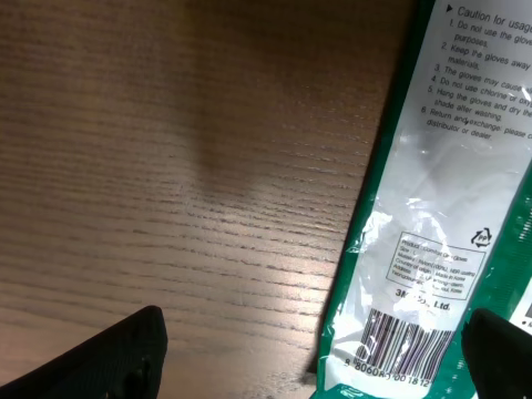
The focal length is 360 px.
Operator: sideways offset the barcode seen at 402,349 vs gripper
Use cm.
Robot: 3.9 cm to the right.
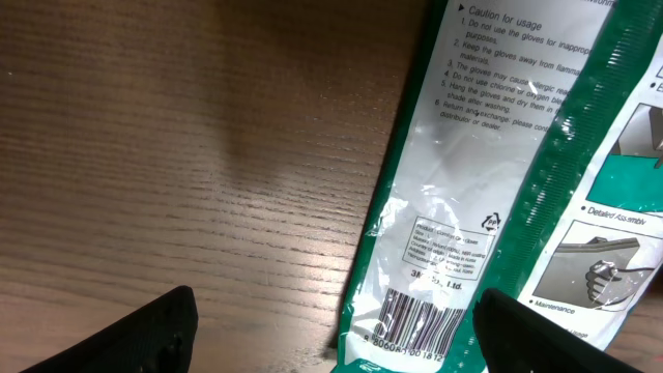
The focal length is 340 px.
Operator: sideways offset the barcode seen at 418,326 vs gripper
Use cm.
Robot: 3.9 cm to the right.
